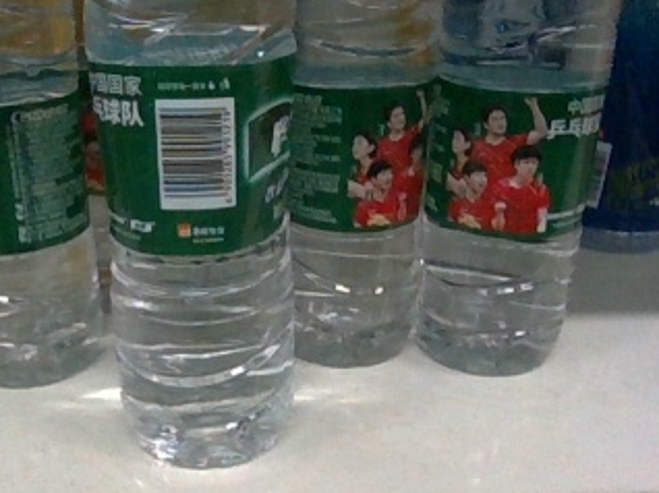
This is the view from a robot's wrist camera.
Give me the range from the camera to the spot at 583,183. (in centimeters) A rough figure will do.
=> 33 centimeters
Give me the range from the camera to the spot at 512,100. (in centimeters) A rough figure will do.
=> 31 centimeters
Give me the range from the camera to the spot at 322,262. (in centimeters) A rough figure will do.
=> 33 centimeters
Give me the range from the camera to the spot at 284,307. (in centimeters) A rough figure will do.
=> 28 centimeters
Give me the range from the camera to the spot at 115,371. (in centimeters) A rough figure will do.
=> 34 centimeters
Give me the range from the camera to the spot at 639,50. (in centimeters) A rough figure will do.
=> 45 centimeters
